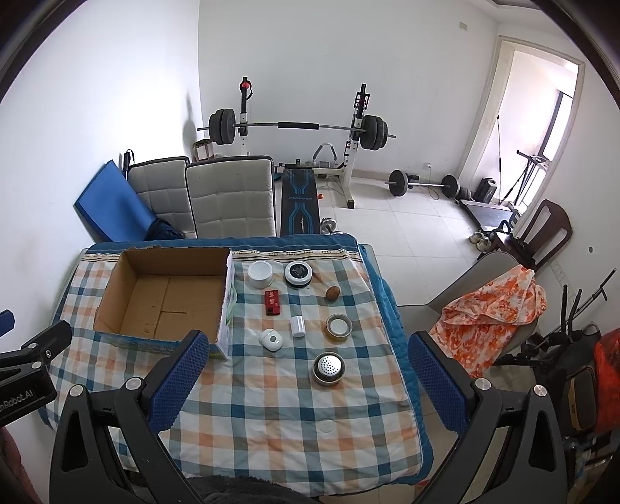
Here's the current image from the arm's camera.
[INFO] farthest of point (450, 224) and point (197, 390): Point (450, 224).
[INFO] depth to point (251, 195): 98.7 centimeters.
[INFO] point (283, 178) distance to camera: 196.9 centimeters.
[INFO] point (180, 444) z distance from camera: 32.9 centimeters.
